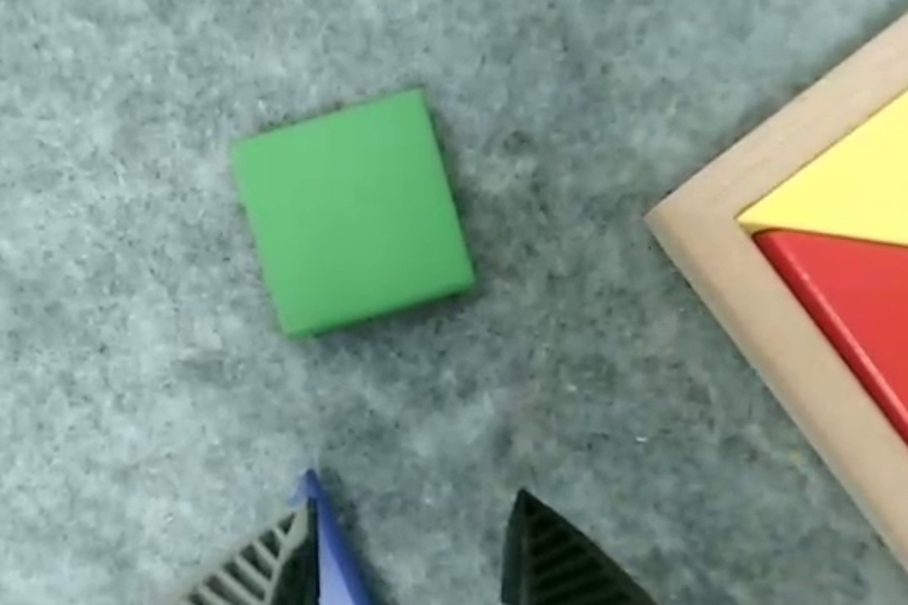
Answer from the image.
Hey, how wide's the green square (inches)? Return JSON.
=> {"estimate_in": 1.4}
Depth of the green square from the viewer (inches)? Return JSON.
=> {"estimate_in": 5.3}
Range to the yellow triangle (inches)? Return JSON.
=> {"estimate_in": 5.1}
